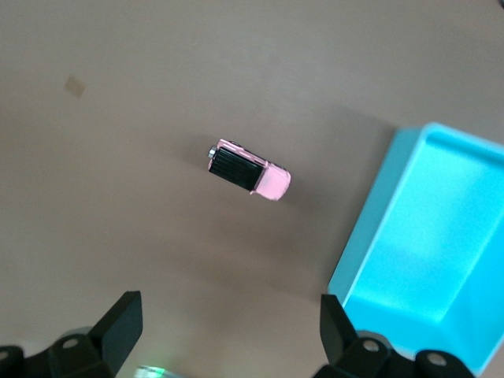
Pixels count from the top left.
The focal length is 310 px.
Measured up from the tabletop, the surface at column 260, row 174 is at 5.9 cm.
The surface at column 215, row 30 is 0.0 cm above the tabletop.
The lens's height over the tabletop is 48.8 cm.
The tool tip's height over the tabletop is 34.5 cm.
